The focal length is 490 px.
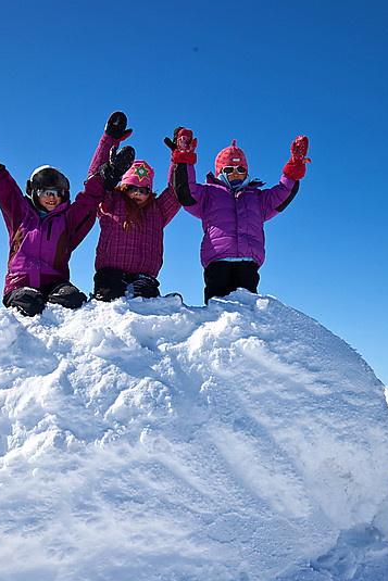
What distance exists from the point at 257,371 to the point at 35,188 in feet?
7.40

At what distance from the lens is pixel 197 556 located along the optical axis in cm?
233

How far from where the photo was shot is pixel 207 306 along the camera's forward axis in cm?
311

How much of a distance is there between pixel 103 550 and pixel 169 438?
25.3 inches

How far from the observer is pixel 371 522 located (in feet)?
9.13

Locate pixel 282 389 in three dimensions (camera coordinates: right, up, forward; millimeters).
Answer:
(478, -544, 2699)

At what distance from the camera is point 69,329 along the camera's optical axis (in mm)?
2936

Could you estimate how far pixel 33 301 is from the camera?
310 cm

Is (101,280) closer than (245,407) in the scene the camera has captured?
No

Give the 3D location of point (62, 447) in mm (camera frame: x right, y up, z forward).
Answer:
(-660, -791, 2361)

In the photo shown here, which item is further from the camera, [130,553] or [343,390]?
[343,390]

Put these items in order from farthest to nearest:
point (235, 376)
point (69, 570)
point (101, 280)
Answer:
point (101, 280)
point (235, 376)
point (69, 570)

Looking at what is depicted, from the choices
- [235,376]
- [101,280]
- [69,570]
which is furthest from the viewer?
[101,280]

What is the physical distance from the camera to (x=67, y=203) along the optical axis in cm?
370

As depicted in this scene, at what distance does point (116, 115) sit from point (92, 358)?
2.23 m

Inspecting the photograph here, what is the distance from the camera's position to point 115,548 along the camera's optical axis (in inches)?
90.8

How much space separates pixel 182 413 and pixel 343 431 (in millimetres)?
894

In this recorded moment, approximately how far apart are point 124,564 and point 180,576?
0.93 feet

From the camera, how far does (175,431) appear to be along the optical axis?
247cm

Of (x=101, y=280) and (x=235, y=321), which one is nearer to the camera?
(x=235, y=321)

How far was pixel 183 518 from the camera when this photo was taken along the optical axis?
2360 mm

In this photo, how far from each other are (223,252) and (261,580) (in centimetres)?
212

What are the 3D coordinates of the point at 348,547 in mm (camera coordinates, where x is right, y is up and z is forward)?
(829, -1382, 2582)
